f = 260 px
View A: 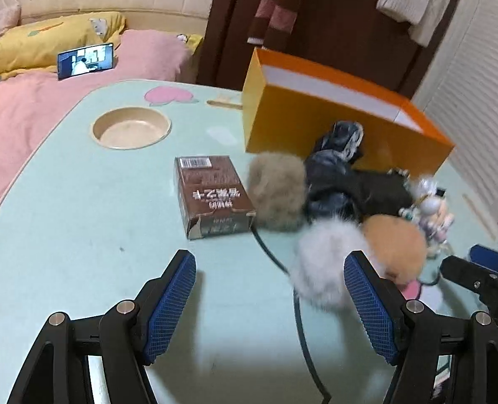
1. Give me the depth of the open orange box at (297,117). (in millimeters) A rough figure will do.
200 mm
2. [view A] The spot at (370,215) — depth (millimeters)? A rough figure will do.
179 mm
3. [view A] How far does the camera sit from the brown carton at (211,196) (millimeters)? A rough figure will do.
147 mm
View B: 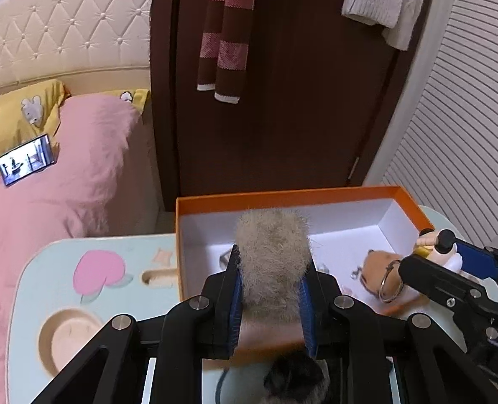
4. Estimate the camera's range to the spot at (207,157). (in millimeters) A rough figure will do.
864 mm
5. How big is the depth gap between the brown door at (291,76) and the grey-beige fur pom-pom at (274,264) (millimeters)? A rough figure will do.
581 mm
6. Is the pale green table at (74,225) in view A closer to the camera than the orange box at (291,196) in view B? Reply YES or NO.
YES
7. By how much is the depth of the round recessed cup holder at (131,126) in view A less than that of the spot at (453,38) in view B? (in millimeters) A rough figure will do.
227 mm
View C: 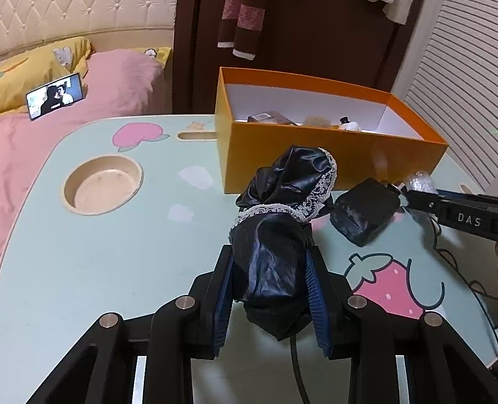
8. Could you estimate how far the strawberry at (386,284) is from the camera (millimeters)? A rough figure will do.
164 mm
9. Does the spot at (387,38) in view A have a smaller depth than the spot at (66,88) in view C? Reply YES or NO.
NO
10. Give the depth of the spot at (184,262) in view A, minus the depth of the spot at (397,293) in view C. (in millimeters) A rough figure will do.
-53 mm
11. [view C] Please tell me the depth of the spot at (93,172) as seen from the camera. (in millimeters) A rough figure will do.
218 mm
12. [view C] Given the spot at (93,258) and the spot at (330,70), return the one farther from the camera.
the spot at (330,70)
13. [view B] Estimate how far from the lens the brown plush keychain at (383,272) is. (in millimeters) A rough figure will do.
218 mm
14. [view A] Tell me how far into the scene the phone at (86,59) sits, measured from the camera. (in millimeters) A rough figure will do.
472 mm
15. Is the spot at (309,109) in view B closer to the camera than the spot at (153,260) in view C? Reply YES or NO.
NO
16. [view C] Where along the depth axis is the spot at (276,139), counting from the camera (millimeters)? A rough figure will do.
176 mm
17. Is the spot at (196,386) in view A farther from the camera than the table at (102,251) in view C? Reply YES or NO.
NO
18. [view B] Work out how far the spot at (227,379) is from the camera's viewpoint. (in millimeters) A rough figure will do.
162 mm
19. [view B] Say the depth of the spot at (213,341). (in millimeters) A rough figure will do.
69 mm
